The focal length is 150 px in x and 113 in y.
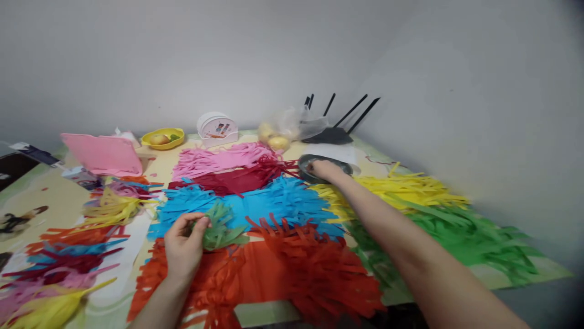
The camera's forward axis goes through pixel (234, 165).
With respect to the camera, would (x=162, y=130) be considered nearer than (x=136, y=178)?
No

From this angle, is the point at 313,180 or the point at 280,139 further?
the point at 280,139

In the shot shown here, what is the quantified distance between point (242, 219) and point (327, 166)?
312mm

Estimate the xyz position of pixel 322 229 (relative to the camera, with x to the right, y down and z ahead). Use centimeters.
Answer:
(21.8, 20.9, 36.0)

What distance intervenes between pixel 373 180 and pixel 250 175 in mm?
382

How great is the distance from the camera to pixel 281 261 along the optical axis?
306 millimetres

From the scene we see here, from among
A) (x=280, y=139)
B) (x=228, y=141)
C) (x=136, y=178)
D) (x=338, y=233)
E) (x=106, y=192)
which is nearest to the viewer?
(x=338, y=233)

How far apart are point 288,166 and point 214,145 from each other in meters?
0.34

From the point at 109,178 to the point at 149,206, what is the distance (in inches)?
9.74

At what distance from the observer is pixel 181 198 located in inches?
17.11

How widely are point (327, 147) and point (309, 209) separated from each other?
38.3 cm

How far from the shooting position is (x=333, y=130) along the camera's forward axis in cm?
70.3

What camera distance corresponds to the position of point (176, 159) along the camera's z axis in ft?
2.01

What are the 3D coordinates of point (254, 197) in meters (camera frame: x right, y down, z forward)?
(0.058, 0.126, 0.428)

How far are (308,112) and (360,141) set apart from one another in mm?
379

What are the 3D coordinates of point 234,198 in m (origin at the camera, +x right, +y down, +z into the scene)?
(0.000, 0.129, 0.434)

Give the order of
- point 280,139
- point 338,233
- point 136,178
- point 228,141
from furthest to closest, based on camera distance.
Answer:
point 228,141 > point 280,139 > point 136,178 > point 338,233

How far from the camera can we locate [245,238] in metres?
0.34

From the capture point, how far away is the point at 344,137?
675mm

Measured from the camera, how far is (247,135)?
723 millimetres

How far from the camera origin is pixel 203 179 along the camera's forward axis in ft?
1.65

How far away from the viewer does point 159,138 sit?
641mm

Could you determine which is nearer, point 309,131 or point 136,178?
point 136,178
